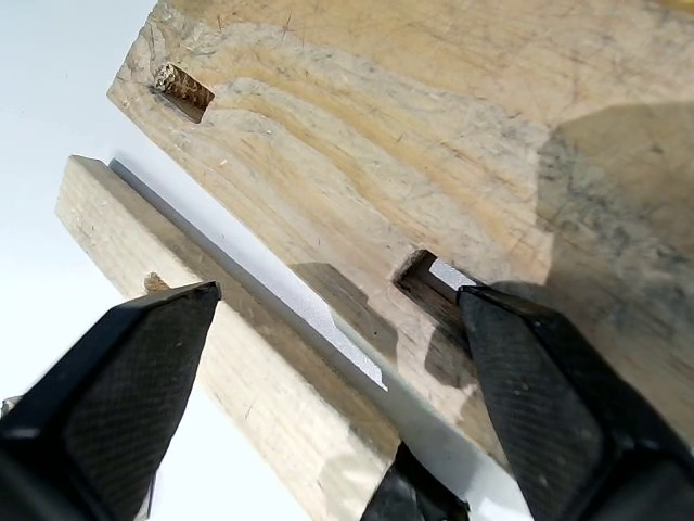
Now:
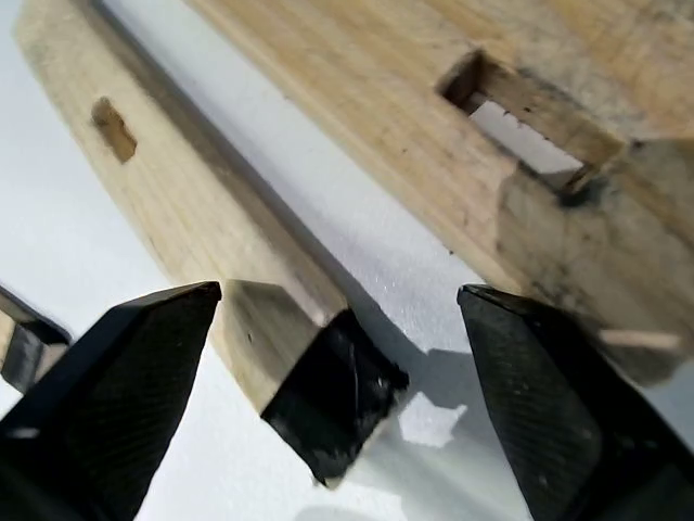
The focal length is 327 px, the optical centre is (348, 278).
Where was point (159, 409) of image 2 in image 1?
on the gripper
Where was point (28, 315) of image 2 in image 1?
hidden
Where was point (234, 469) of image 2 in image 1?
out of view
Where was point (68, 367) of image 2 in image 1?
on the gripper
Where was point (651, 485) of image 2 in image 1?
on the gripper
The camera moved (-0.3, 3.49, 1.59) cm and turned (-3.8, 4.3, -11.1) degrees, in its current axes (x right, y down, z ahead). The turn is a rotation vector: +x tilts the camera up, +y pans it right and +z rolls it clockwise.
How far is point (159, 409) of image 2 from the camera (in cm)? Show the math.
In image 1: it moves with the camera, so can't triangulate
Estimated depth ≈ 7.1 cm
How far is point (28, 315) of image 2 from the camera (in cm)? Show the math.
In image 1: hidden, so can't triangulate
Estimated depth ≈ 15.0 cm
